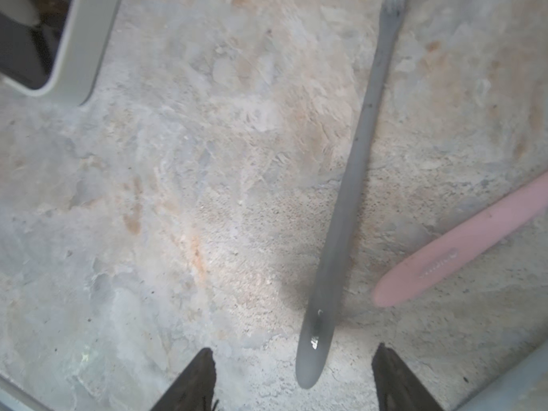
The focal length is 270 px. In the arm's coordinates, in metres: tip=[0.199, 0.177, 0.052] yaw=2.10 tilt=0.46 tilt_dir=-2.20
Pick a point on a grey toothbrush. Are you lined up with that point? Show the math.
Grey toothbrush: at (319, 324)
Spot straight below the gripper: (312, 310)
Offset right in the picture ~ 0.003 m
Offset up in the picture ~ -0.006 m
Picture right, in the arm's axes = (cos(yaw), sin(yaw)) = (cos(2.10), sin(2.10)) = (-0.505, 0.863)
Picture up, in the arm's axes = (-sin(yaw), cos(yaw)) = (-0.863, -0.505)
Move = offset right * picture right + offset up * picture up = 0.003 * (-0.505, 0.863) + (-0.006) * (-0.863, -0.505) = (0.004, 0.006) m
Target = tip + move = (0.199, 0.177) + (0.004, 0.006) = (0.203, 0.183) m
Distance to move = sqrt(0.004**2 + 0.006**2) = 0.007 m
Lined up (within 0.02 m)? 0.007 < 0.02, so yes
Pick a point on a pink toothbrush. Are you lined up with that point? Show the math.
Pink toothbrush: at (439, 259)
Spot straight below the gripper: (312, 310)
Offset right in the picture ~ 0.056 m
Offset up in the picture ~ 0.029 m
Picture right, in the arm's axes = (cos(yaw), sin(yaw)) = (cos(2.10), sin(2.10)) = (-0.505, 0.863)
Picture up, in the arm's axes = (-sin(yaw), cos(yaw)) = (-0.863, -0.505)
Move = offset right * picture right + offset up * picture up = 0.056 * (-0.505, 0.863) + 0.029 * (-0.863, -0.505) = (-0.053, 0.034) m
Target = tip + move = (0.199, 0.177) + (-0.053, 0.034) = (0.146, 0.211) m
Distance to move = sqrt((-0.053)**2 + 0.034**2) = 0.063 m
Lined up (within 0.02 m)? 0.063 >= 0.02, so no
